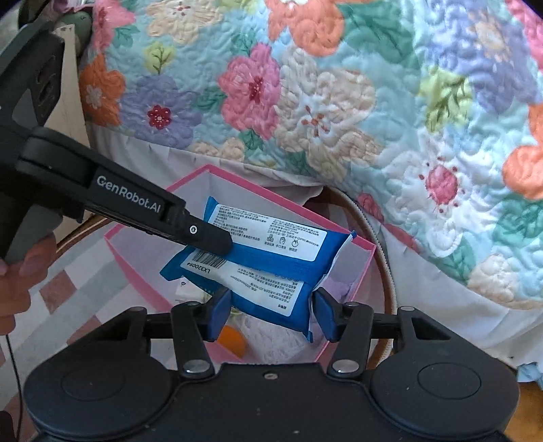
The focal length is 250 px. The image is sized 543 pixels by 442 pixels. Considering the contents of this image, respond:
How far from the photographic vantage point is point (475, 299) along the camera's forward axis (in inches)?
8.25

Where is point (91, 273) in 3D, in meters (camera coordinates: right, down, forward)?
(-0.301, 0.065, 0.348)

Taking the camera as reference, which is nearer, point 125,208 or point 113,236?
point 125,208

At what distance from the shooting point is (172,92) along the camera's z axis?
35.5cm

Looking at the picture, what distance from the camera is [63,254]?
0.362 meters

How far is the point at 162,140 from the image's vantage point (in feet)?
1.351

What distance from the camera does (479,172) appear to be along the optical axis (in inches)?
7.02

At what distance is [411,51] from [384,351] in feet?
1.178

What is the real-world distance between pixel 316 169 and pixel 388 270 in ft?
0.532

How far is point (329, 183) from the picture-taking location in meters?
0.343

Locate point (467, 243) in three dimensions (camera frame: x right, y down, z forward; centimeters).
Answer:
(21.1, 0.8, 20.9)

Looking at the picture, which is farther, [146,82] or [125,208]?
[146,82]

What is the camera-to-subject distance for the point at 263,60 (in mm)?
297

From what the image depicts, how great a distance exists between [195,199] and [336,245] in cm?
31.3

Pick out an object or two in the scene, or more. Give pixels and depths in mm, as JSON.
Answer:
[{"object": "pink box", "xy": [365, 268], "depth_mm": 273}]

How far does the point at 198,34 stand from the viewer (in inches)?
12.39

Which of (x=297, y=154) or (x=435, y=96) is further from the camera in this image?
(x=297, y=154)

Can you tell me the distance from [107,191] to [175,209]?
3.7cm
